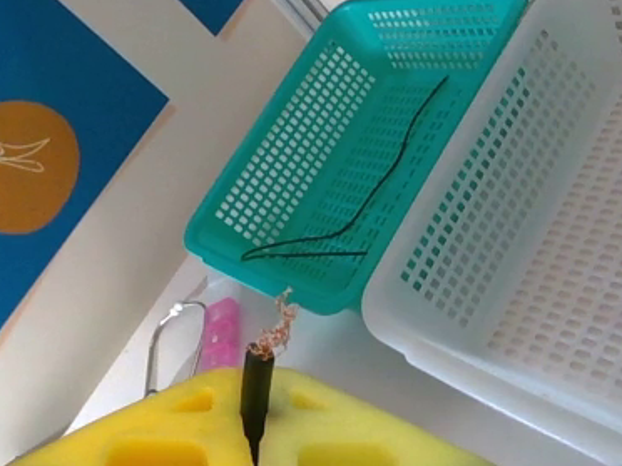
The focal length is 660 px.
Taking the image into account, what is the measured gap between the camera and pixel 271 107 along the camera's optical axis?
0.727 meters

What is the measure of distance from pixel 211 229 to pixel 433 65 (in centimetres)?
30.9

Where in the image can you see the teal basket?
[450, 19]

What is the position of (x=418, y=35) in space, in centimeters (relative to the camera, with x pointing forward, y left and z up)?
(71.6, -11.8, 21.6)

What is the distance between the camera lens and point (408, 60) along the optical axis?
2.497ft

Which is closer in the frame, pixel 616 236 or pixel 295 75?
pixel 616 236

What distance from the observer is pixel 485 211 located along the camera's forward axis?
1.780 ft

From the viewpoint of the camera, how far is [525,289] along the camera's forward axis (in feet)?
1.783

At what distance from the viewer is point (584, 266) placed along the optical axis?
1.724ft

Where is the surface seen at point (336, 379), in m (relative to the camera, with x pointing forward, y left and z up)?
(0.614, -0.022, -0.132)

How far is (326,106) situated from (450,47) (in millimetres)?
152

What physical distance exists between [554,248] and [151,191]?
523mm

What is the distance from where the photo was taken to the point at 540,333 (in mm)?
518

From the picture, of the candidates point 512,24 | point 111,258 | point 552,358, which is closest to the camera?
point 552,358

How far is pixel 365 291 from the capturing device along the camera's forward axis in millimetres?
501

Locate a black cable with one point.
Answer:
(253, 373)

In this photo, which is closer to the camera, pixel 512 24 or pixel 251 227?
pixel 512 24

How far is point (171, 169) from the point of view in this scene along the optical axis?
878mm

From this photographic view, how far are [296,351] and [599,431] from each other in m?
0.339
